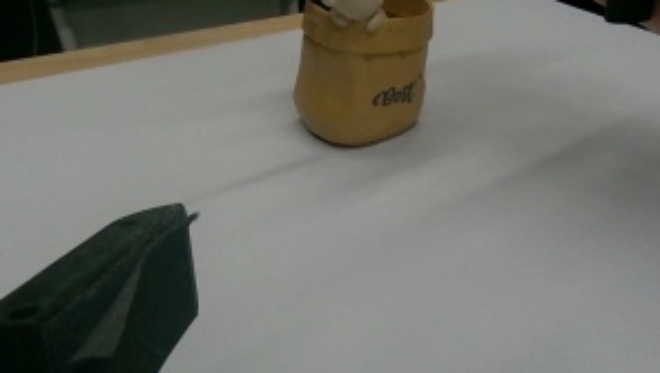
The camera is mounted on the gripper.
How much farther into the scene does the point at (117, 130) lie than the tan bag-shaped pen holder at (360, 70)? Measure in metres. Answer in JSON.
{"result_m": 0.04}
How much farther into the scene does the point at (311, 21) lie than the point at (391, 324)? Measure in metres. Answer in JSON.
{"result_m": 0.08}
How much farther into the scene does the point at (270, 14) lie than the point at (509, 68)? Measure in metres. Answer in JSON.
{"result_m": 1.39}
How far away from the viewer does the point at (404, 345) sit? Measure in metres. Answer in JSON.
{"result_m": 0.18}
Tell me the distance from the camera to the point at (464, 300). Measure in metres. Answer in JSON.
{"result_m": 0.20}
